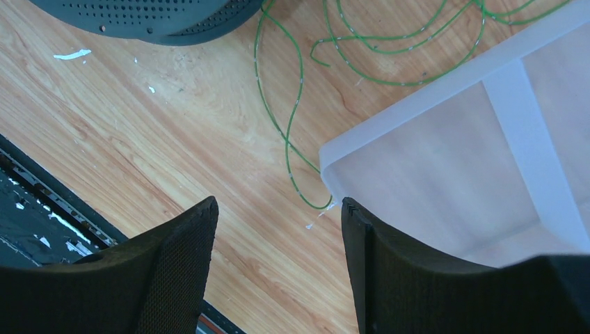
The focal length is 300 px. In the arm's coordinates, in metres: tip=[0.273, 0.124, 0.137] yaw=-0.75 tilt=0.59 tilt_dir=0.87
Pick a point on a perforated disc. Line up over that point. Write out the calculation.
Perforated disc: at (126, 19)
Spot straight below the gripper: (291, 148)
Offset right in the picture ≈ -0.097 m
Offset up in the picture ≈ 0.095 m
Picture right, in the arm's axes = (cos(yaw), sin(yaw)) = (cos(-0.75), sin(-0.75)) = (0.732, -0.682)
Picture up, in the arm's axes = (-sin(yaw), cos(yaw)) = (0.682, 0.732)
Move = offset right × picture right + offset up × picture up = -0.097 × (0.732, -0.682) + 0.095 × (0.682, 0.732) = (-0.006, 0.136) m
Goal = tip + move = (0.273, 0.124) + (-0.006, 0.136) = (0.267, 0.260) m
Distance to move = √((-0.006)² + 0.136²) = 0.136 m
Lined up to begin with (within 0.02 m)? 0.136 ≥ 0.02, so no
